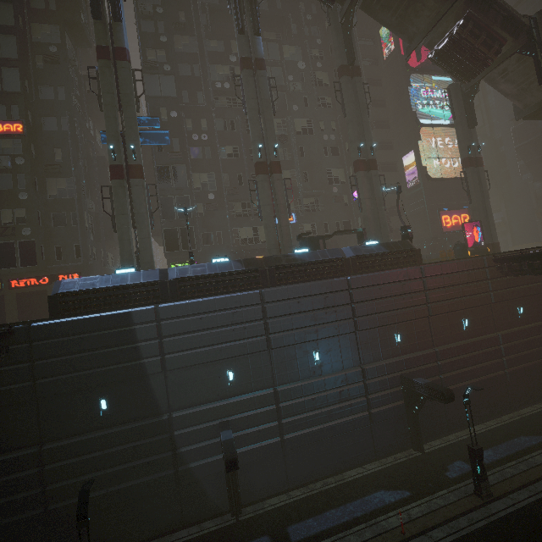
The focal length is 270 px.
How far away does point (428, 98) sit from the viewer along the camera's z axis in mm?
34594

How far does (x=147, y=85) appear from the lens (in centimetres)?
2583

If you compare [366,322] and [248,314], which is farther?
[366,322]

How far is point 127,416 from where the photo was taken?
14359 mm

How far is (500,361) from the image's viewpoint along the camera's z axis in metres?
20.6

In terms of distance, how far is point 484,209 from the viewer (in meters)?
27.8

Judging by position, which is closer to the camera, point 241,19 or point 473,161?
point 241,19

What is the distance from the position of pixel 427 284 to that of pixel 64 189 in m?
31.7

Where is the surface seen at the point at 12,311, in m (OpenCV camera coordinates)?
(-21.72, 3.38, 22.75)

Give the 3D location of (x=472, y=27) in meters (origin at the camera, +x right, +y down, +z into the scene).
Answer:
(16.46, -19.92, 22.17)

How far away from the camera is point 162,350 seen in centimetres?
1527

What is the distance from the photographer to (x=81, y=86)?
28562 millimetres

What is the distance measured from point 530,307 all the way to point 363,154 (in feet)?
61.7

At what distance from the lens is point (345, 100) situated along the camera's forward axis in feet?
81.2

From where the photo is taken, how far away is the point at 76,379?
13.8 m

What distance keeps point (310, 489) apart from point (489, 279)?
65.2 feet

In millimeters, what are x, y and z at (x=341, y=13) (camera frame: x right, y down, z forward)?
(6295, -22881, 24125)

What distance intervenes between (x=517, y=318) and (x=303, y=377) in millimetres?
18598

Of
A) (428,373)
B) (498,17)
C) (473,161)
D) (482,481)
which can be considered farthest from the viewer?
(473,161)

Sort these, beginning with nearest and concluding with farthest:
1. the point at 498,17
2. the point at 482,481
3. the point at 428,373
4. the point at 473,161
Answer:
the point at 482,481, the point at 428,373, the point at 498,17, the point at 473,161

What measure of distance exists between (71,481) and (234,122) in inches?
1232

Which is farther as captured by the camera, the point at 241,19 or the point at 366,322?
the point at 241,19

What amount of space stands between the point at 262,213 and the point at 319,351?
37.7 feet
